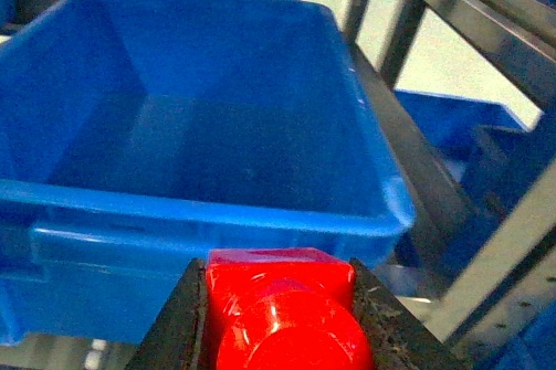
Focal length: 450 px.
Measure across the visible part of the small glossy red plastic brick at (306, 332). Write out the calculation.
Actual size ≈ 2.6 cm
Edge pixels: (209, 334), (362, 331)
Size in the image = √((362 − 209)² + (334 − 331)²) = 153 px
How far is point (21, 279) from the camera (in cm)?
28.6
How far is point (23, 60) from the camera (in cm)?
41.8
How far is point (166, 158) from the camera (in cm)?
56.3
